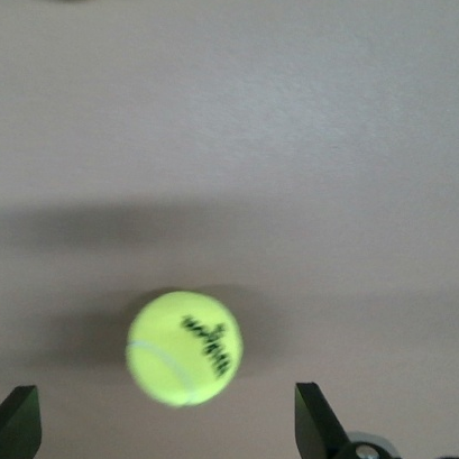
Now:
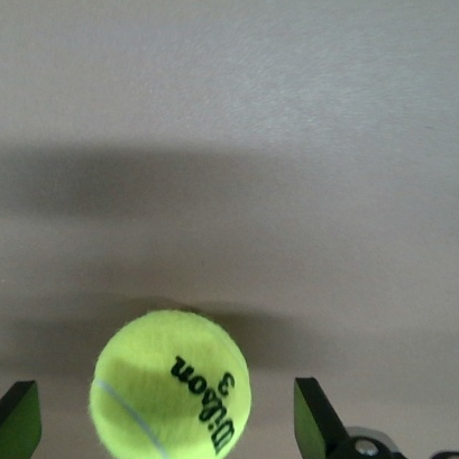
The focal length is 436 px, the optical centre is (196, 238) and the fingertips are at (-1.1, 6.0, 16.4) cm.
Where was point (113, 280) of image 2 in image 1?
[128, 282]
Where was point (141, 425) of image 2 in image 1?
[166, 363]
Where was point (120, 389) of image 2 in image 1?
[149, 343]
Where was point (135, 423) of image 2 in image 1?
[162, 363]
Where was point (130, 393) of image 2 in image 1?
[156, 344]
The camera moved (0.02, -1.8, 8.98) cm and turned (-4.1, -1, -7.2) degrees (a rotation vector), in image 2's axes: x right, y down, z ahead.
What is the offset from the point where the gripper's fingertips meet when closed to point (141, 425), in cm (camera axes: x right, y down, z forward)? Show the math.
In image 1: (166, 363)
Lens distortion: small
Corrected for the turn = (166, 363) rotated by (4.1, 1, 7.2) degrees = (161, 326)
Disparity in y = 326 - 425 = -99 px
Pixels from centre = 326 - 238 = 88 px
Depth = (focal length * move down - pixels from centre * move ahead) / disparity = (436 * (-1.8) - 88 * 8.98) / (-99) = (-784.8 - 790.24) / (-99) = -1575.04 / (-99) = 15.9 cm
Right of the camera = (x - centre x) * depth / focal length = (141 - 196) * 15.9 / 436 = -2.0 cm
Down from the camera = (y - centre y) * depth / focal length = (425 - 238) * 15.9 / 436 = 6.8 cm
Offset = (right, down, depth) - fingertips = (-2.0, 6.8, 15.9) - (-1.1, 6.0, 16.4) = (-0.9, 0.8, -0.5) cm
Between the fingers? yes
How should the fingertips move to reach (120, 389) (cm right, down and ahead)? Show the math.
In image 1: (149, 343)
Lens distortion: small
Corrected for the turn = (149, 343) rotated by (4.1, 1, 7.2) degrees = (147, 304)
Disparity in y = 304 - 389 = -85 px
Pixels from centre = 304 - 238 = 66 px
Depth = (focal length * move down - pixels from centre * move ahead) / disparity = (436 * (-1.8) - 66 * 8.98) / (-85) = (-784.8 - 592.68) / (-85) = -1377.48 / (-85) = 16.2 cm
Right of the camera = (x - centre x) * depth / focal length = (120 - 196) * 16.2 / 436 = -2.8 cm
Down from the camera = (y - centre y) * depth / focal length = (389 - 238) * 16.2 / 436 = 5.6 cm
Offset = (right, down, depth) - fingertips = (-2.8, 5.6, 16.2) - (-1.1, 6.0, 16.4) = (-1.7, -0.4, -0.2) cm
Between the fingers? yes
